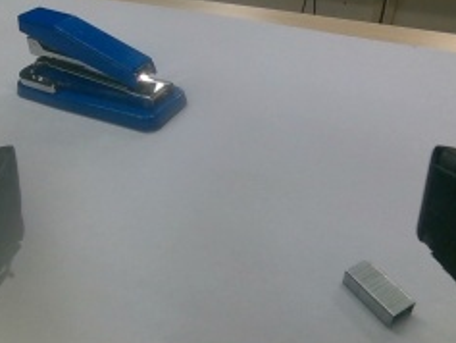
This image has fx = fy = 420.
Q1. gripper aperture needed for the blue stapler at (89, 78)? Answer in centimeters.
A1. Somewhere near 5.7 centimeters.

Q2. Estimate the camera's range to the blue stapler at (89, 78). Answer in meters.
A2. About 0.299 meters from the camera.

